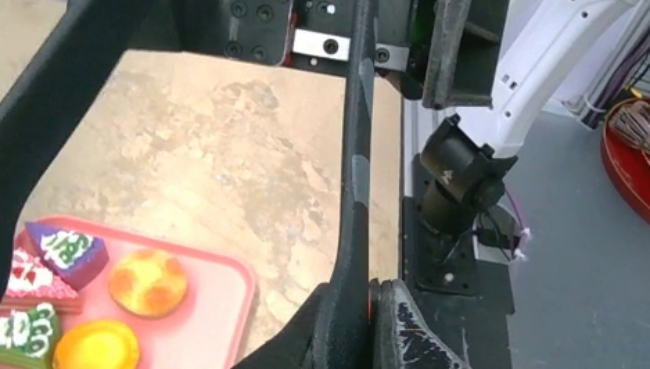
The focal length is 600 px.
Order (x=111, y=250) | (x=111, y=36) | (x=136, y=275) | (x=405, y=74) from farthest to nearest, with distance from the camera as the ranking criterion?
(x=111, y=250) → (x=136, y=275) → (x=405, y=74) → (x=111, y=36)

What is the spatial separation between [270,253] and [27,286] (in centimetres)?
21.8

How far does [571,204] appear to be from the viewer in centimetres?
75.3

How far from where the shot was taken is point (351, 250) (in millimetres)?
114

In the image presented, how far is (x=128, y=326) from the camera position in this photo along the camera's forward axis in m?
0.543

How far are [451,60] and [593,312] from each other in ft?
1.864

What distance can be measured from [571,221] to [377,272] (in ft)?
0.921

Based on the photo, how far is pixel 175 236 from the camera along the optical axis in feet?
2.025

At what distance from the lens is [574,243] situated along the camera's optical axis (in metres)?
0.706

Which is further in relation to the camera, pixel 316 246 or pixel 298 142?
pixel 298 142

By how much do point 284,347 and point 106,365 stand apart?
441 millimetres

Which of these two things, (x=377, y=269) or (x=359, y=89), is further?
(x=377, y=269)

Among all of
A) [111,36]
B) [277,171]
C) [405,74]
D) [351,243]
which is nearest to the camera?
[351,243]

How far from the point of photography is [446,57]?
17.3 cm

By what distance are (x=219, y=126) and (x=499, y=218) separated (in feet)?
1.150

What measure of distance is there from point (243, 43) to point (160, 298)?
0.381m

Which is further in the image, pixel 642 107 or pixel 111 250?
pixel 642 107

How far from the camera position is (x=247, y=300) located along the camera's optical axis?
1.913ft

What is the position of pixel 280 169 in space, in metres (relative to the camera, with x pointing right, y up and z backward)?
(-0.050, 0.017, -0.704)

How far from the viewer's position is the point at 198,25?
0.201 metres

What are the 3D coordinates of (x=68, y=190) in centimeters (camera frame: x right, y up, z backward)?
(-25.5, -0.6, -62.9)

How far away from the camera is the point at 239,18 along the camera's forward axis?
0.200m

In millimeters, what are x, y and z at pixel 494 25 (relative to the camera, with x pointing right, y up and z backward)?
(57, 54, -196)
